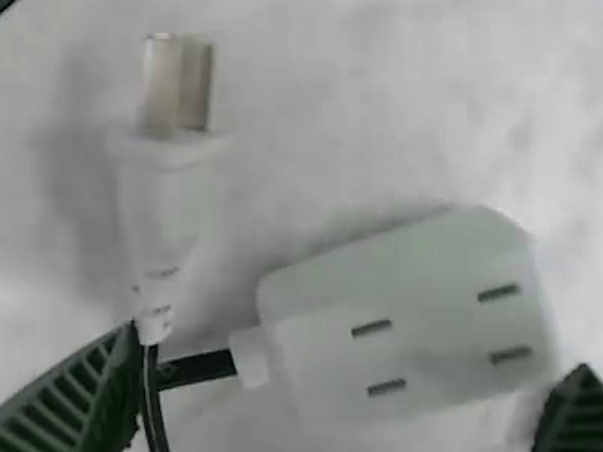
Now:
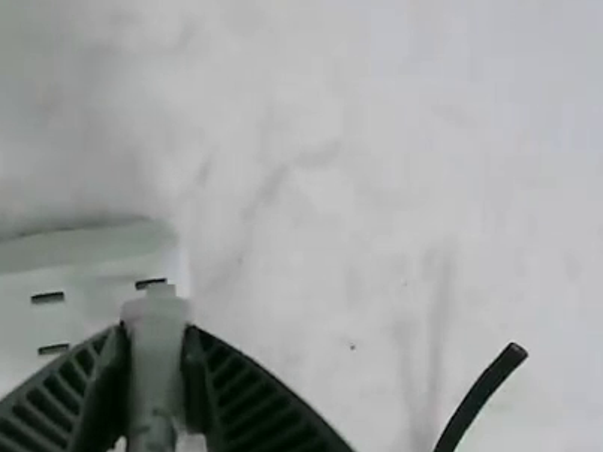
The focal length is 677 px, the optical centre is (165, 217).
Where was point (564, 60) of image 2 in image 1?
out of view
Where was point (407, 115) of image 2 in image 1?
out of view
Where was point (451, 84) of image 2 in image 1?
out of view
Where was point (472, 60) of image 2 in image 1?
out of view
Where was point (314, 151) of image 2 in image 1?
out of view
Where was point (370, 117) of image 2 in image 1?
out of view
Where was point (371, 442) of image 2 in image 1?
out of view
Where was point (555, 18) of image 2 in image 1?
out of view
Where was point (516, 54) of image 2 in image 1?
out of view
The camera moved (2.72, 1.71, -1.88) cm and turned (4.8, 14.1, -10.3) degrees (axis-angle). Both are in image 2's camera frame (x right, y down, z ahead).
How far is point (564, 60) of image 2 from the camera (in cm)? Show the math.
Same point in image 1: out of view, so can't triangulate
Depth ≈ 17.3 cm
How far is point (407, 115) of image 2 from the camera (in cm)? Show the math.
Same point in image 1: out of view, so can't triangulate
Depth ≈ 16.8 cm
